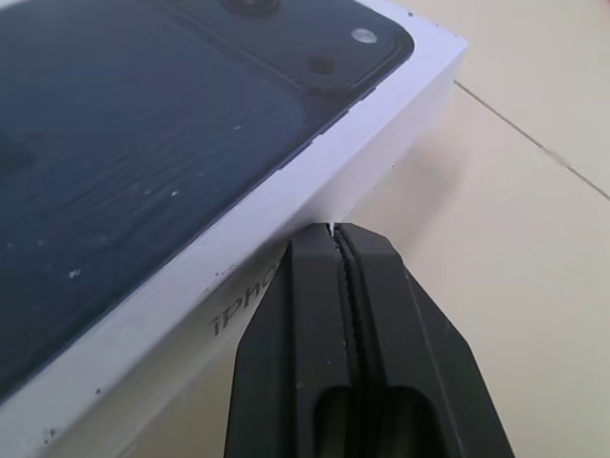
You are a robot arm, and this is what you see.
How far is the spot at pixel 162,84 from the spot at pixel 19,447, in meters? Number only.
Answer:
0.071
How far back from the lens is the spot at pixel 467,220, in meters? Number only.
Answer:
0.175
what depth is the spot at pixel 19,447 at
Report lengths in meters. Number only.
Answer:
0.062
Tell me the distance between the camera and the spot at pixel 397,121. Report lengths in meters. Number only.
Answer:
0.112
Let me know the depth of the spot at pixel 63,331. Report lengths in meters. Number only.
Answer:
0.070
At what distance from the camera does the spot at pixel 124,129 appear, in meters? Number only.
Answer:
0.092
